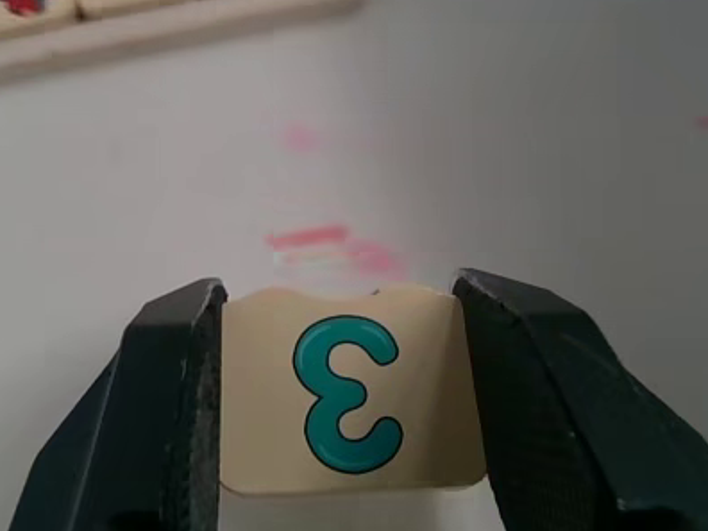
How far does the spot at (422, 458) lie from the point of view of this shot?
0.092 m
Work out how far the spot at (392, 206) is from the spot at (97, 431).
0.080 m
Tell me the distance from the viewpoint to the spot at (97, 431).
0.065 m
Report the depth value at the spot at (540, 383).
0.074 m
Distance of the spot at (422, 458) relative to the spot at (186, 299)?
0.036 m
how about the spot at (31, 61), is it farther than 0.2 m from the camera
Reply YES or NO.
NO
